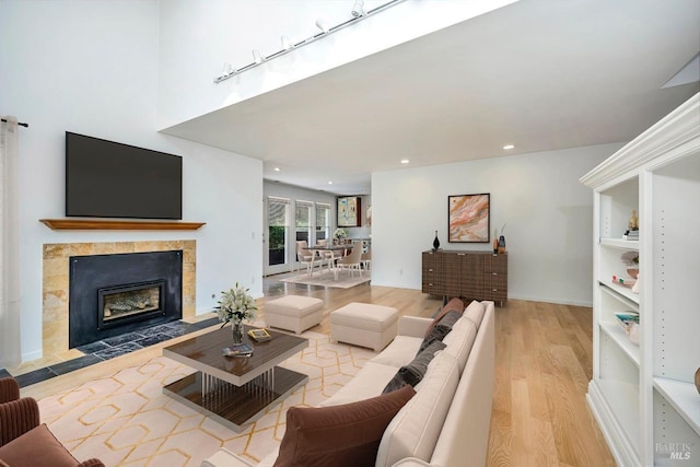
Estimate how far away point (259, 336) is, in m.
2.391
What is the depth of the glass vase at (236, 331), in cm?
227.7
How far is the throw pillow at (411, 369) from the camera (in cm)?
121.1
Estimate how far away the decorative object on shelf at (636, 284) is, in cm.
161.2
